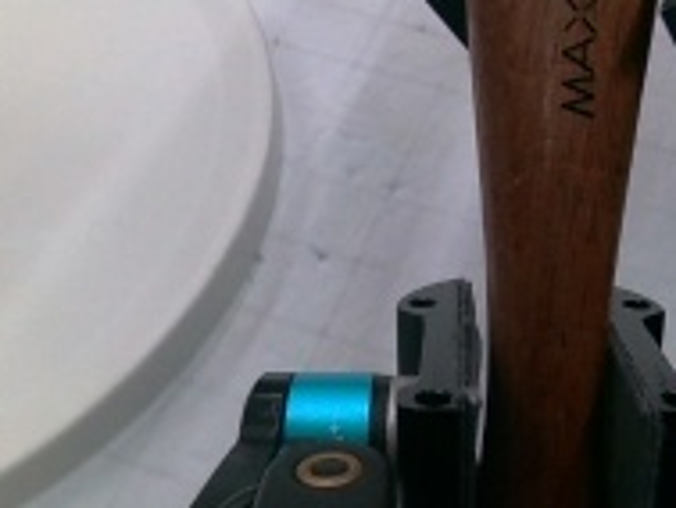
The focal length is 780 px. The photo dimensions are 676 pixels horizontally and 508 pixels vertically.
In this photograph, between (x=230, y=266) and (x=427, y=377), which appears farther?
(x=230, y=266)

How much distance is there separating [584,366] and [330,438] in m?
0.028

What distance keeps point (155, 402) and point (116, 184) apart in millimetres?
51

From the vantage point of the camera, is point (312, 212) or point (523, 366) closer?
point (523, 366)

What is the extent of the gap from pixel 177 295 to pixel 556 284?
101 mm

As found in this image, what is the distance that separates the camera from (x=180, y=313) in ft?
0.534

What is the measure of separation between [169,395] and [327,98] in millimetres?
89

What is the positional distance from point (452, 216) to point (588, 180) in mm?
107

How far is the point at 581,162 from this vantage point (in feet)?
0.253

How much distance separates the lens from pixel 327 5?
0.229 m

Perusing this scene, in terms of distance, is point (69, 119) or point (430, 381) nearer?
point (430, 381)

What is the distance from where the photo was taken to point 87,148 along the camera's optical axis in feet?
0.623

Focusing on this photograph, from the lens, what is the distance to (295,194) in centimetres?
19.1

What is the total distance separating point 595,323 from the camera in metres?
0.081

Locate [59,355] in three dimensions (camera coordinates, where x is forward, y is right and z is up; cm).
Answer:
(15.9, -5.4, -2.0)

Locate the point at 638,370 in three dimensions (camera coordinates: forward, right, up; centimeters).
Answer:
(7.6, 3.1, -1.2)

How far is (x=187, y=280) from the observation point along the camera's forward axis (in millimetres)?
167

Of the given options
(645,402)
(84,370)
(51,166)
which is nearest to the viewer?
(645,402)

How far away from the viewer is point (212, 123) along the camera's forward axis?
0.192m

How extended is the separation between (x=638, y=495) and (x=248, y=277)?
119mm

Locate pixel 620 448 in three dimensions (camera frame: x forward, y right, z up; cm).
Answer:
(7.6, 2.9, -2.0)

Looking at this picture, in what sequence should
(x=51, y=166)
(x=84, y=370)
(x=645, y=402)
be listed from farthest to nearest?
(x=51, y=166) → (x=84, y=370) → (x=645, y=402)

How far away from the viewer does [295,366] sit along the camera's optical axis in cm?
16.5
